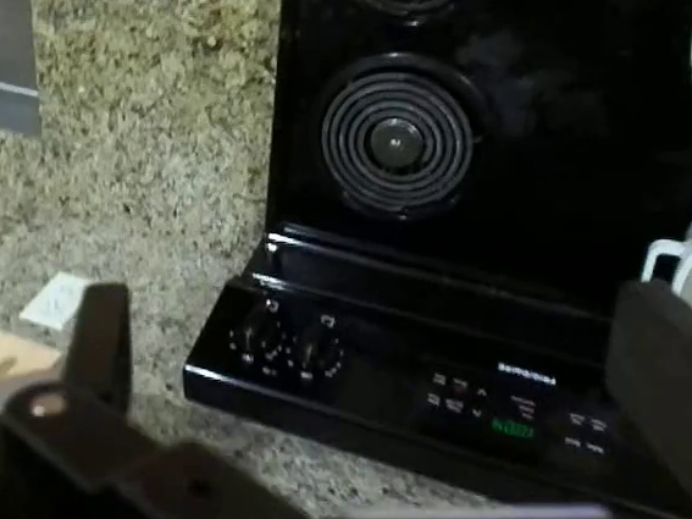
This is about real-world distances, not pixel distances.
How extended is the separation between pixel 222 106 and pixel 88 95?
0.718ft

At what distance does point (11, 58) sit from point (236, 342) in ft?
2.448

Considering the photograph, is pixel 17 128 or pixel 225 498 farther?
pixel 17 128

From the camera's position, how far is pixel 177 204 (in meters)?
1.366

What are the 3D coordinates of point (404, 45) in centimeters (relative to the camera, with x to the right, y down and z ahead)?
(6.8, -26.0, 110.3)

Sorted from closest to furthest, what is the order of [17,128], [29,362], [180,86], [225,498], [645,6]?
1. [225,498]
2. [29,362]
3. [645,6]
4. [180,86]
5. [17,128]

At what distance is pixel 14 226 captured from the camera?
138.8cm

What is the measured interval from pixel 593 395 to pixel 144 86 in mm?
724

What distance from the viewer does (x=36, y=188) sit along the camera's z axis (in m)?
1.422

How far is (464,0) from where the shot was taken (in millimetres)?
1063

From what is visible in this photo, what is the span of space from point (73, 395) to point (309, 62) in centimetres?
106.1

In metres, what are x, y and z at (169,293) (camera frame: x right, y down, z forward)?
(-0.263, 0.051, 1.305)

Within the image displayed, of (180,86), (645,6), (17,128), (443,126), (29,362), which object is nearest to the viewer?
(29,362)

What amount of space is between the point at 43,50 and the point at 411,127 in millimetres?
568

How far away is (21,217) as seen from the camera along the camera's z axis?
141.0 cm

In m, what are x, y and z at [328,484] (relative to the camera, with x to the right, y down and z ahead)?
(-0.022, 0.258, 1.045)

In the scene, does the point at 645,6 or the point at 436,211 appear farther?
the point at 436,211

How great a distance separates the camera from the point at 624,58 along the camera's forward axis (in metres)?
1.060

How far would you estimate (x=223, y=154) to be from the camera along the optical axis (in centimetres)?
129.9

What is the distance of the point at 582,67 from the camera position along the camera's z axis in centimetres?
107.6

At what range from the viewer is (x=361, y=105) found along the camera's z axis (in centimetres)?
114.7

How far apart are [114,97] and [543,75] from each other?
0.607 meters
